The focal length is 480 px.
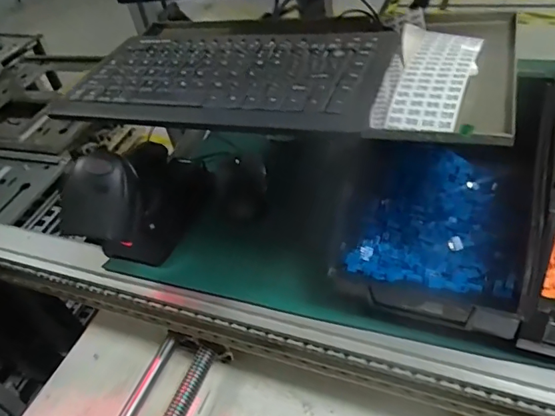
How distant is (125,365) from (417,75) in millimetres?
452

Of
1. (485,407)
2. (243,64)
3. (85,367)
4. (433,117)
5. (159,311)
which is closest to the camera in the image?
(433,117)

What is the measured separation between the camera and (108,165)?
0.44m

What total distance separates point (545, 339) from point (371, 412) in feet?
0.65

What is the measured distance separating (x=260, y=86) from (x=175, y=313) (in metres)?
0.24

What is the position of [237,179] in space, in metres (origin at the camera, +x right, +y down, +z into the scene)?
(-0.046, -0.033, 0.558)

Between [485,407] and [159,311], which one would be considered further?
[159,311]

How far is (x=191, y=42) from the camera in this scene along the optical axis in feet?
1.63

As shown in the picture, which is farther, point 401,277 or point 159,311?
point 159,311

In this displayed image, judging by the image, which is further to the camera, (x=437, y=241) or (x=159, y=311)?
(x=159, y=311)

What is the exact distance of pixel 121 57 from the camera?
0.50 meters

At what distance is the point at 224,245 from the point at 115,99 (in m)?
0.18

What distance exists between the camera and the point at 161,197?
1.814 feet

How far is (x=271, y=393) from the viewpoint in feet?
1.70

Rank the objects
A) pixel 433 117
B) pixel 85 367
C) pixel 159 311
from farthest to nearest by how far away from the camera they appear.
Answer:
1. pixel 85 367
2. pixel 159 311
3. pixel 433 117

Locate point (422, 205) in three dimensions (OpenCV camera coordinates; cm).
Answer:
(14.3, -0.2, 47.6)

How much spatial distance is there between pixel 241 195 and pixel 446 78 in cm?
25.9

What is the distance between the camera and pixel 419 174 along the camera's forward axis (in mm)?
502

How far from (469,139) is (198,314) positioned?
0.29m

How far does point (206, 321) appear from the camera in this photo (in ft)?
1.54

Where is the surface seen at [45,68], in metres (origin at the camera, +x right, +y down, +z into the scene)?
(-0.521, -0.314, 1.088)

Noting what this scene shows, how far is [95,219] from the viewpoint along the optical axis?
0.44 meters

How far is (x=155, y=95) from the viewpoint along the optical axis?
1.408 ft
